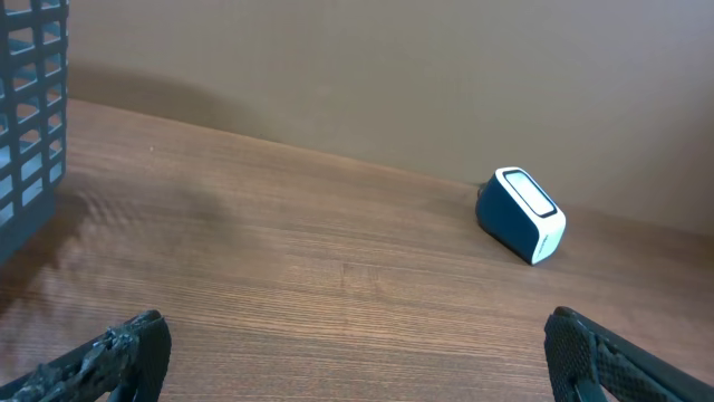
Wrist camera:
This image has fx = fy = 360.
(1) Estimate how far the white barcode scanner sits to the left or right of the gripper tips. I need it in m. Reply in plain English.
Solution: Laterally, the white barcode scanner lies away from the gripper tips by 0.214 m right.
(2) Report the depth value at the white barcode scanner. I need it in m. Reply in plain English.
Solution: Judging by eye, the white barcode scanner is 0.484 m from the camera.
